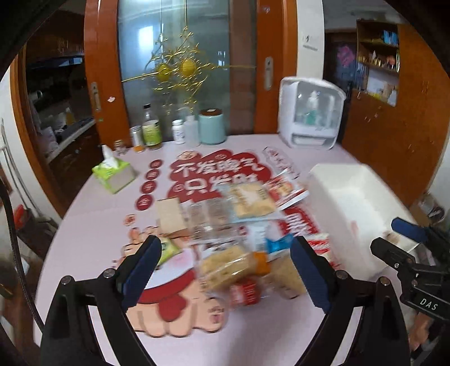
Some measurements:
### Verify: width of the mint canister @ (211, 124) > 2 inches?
yes

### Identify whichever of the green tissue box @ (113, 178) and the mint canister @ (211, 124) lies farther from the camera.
the mint canister

